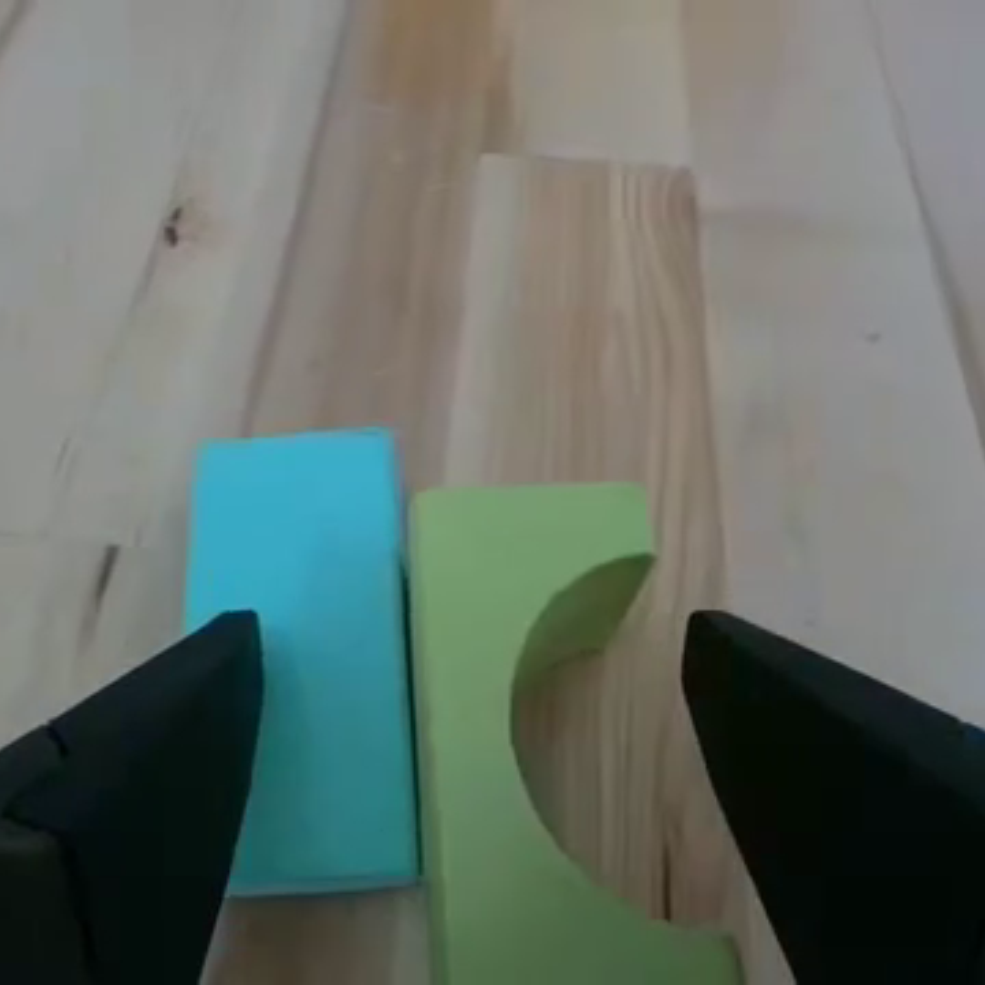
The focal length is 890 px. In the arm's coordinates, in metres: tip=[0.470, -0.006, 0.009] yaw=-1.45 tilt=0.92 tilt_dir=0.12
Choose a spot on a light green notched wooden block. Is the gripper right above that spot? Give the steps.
Light green notched wooden block: at (532, 551)
Spot straight below the gripper: (473, 657)
Offset right in the picture ~ 0.006 m
Offset up in the picture ~ 0.007 m
Picture right, in the arm's axes = (cos(yaw), sin(yaw)) = (cos(-1.45), sin(-1.45)) = (0.121, -0.993)
Picture up, in the arm's axes = (-sin(yaw), cos(yaw)) = (0.993, 0.121)
Move = offset right * picture right + offset up * picture up = 0.006 * (0.121, -0.993) + 0.007 * (0.993, 0.121) = (0.008, -0.005) m
New position = tip + move = (0.470, -0.006) + (0.008, -0.005) = (0.478, -0.011) m
Length of the move = sqrt(0.008**2 + (-0.005)**2) = 0.009 m
Lined up (within 0.02 m)? 0.009 < 0.02, so yes
